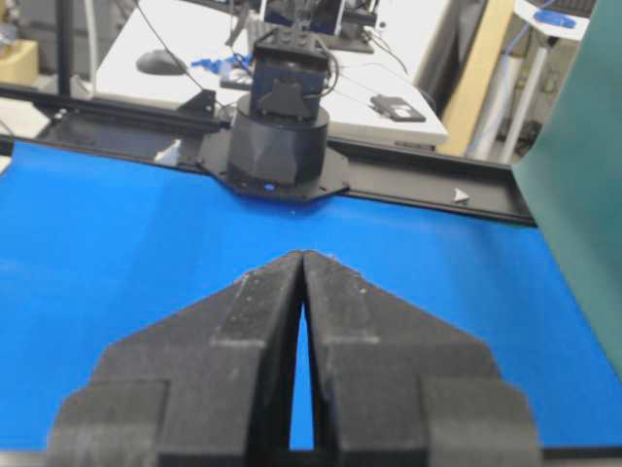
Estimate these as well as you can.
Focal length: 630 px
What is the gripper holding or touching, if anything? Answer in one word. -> Nothing
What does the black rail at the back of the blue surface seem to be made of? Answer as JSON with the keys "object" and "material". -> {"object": "black rail", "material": "metal"}
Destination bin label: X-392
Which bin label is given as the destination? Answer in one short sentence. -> The destination bin label is X-392.
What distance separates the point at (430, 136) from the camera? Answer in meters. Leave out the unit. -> 1.14
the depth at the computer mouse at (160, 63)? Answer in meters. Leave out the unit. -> 1.19
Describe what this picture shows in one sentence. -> Dark gripper fingers reach over an empty blue surface, with a black robot base mounted on a black rail behind it, a cluttered white desk farther back and a green panel on the right.
